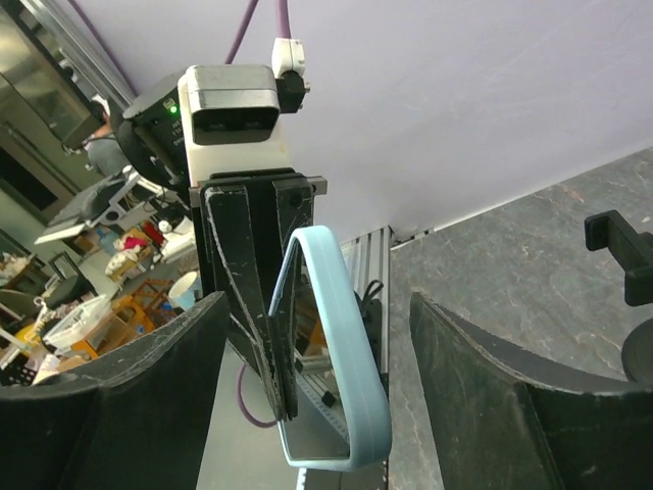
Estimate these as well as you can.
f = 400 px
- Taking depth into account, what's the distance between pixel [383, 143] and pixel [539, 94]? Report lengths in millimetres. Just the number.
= 268
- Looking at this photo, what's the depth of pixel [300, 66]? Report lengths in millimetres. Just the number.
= 201
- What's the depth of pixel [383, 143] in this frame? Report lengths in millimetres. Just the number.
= 742
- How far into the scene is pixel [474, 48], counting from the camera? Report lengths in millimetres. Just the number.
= 623
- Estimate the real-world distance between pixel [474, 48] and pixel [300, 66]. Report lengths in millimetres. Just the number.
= 537
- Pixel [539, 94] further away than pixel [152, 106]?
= Yes
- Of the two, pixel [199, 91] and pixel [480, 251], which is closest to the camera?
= pixel [199, 91]
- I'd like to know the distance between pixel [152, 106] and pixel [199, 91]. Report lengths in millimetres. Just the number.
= 91
